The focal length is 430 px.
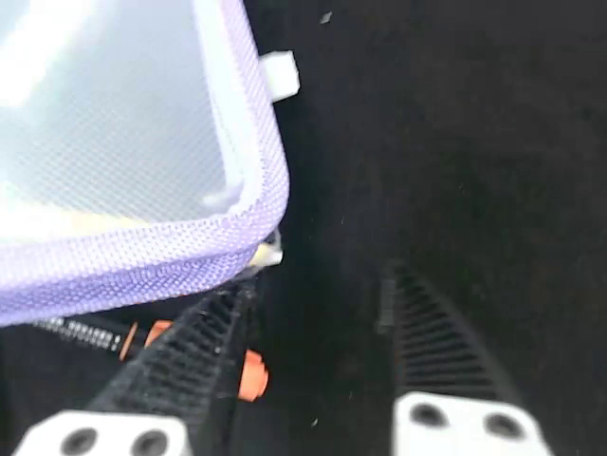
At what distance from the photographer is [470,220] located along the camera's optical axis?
0.573ft

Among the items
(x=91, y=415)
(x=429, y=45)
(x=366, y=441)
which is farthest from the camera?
(x=429, y=45)

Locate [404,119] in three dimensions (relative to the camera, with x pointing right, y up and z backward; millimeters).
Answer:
(45, 44, -183)

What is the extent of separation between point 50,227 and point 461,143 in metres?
0.16

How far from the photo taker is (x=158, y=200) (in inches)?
6.10

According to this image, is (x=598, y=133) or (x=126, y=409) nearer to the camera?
(x=126, y=409)

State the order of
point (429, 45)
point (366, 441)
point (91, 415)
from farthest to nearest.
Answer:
point (429, 45), point (366, 441), point (91, 415)

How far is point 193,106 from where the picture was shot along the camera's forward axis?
0.17 metres

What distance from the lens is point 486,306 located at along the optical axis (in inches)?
6.55

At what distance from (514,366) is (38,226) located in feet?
0.58

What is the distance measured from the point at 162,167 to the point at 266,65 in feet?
0.20

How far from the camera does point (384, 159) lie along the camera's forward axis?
0.18m

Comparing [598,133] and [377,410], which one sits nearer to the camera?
[377,410]

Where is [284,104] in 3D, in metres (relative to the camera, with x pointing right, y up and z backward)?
(-0.006, 0.048, -0.177)

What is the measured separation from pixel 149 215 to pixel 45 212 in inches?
1.35

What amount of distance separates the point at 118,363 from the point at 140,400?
0.07m

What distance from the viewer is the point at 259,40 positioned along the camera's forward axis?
0.18 m

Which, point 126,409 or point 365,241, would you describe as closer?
point 126,409

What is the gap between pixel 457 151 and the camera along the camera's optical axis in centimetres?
18.2

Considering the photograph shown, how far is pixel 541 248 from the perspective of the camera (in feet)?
0.58

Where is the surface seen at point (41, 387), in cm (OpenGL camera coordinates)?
(-8.1, -5.2, -13.6)

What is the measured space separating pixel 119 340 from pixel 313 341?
65 mm

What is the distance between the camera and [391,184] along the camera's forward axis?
17.4cm
